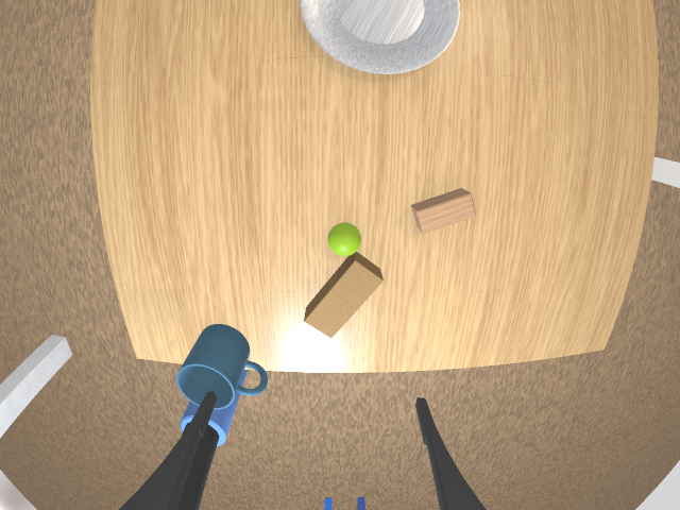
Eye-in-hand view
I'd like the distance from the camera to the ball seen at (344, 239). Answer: 38.4 centimetres
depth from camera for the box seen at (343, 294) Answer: 41.1 centimetres
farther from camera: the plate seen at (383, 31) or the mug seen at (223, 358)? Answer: the mug
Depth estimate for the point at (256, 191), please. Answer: 40.3 centimetres
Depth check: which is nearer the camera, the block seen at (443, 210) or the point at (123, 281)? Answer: the block seen at (443, 210)
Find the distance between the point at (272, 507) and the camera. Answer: 186.5 centimetres
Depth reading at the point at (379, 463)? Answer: 166.2 centimetres
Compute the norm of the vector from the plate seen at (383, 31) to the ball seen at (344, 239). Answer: 24.8 centimetres
